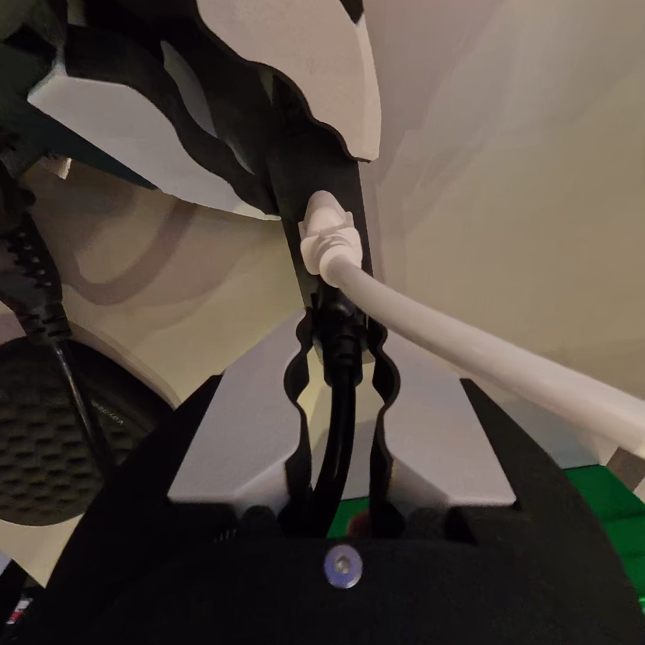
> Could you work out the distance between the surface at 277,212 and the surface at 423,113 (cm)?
8.1
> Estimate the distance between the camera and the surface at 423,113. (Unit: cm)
15.3
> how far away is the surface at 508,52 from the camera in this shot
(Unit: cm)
14.3
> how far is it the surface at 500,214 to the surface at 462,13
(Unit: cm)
8.6
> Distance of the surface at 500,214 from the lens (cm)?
17.3
